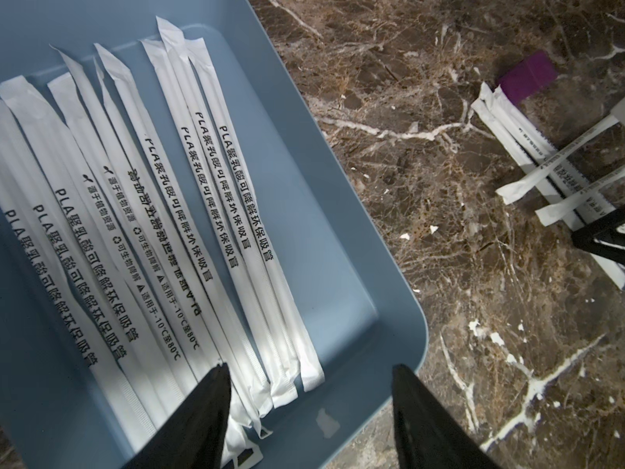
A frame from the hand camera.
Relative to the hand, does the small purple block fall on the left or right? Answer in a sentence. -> In this image, the small purple block sits on the gripper's right.
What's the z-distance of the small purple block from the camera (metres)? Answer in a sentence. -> From the lens, the small purple block is about 0.235 m away.
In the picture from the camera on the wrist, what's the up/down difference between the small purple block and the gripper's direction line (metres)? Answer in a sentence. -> To line the gripper up with the small purple block in its own frame, it must move 0.097 m up.
